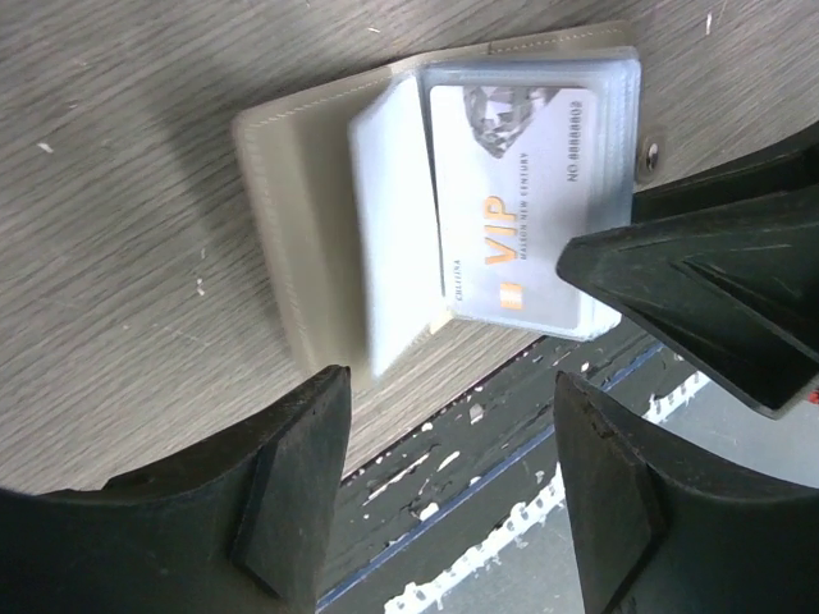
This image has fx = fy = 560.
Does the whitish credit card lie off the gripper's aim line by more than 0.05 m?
No.
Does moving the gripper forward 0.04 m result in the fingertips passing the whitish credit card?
No.
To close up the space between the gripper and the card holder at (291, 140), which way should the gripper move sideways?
Left.
